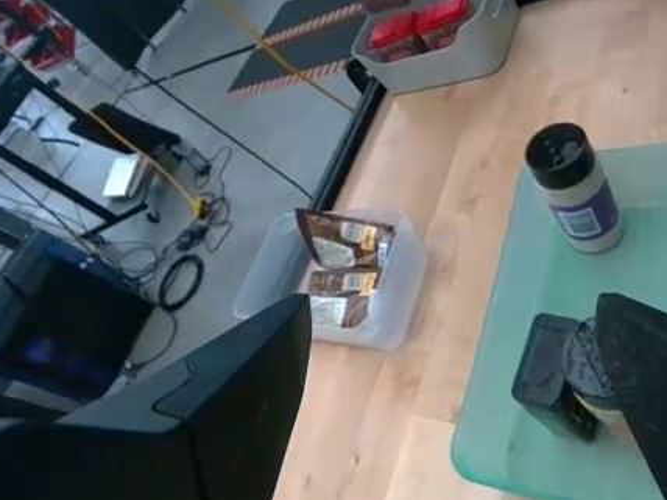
Operator: If the image centre were the origin and the x-axis pointed left, would the dark lid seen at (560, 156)'s x value be negative or positive?
Robot: Negative
Operator: To put the dark lid dead centre, is aiming the camera a bit more to the left the correct fix?
Robot: No
